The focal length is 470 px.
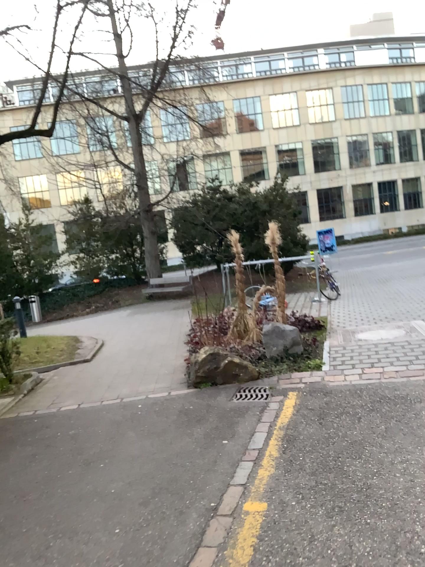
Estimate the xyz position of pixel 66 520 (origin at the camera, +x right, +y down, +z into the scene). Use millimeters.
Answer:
(-867, 1453, 2828)

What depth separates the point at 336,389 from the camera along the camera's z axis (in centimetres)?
458

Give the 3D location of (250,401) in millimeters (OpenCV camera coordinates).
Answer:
(380, 1214, 4648)

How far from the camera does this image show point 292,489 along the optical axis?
2.86m

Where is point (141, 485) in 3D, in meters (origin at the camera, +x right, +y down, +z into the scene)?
(-0.47, 1.39, 3.16)

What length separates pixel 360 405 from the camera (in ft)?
13.4

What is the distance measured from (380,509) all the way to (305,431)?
118 cm

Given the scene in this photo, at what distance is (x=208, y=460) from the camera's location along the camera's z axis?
11.2 feet

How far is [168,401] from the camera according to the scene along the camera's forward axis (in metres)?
4.95

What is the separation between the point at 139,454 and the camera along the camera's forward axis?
3656 mm

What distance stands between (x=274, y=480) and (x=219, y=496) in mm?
367

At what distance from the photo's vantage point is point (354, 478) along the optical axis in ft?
9.46

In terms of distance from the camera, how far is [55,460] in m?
3.72

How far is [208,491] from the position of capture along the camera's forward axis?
2.98 meters
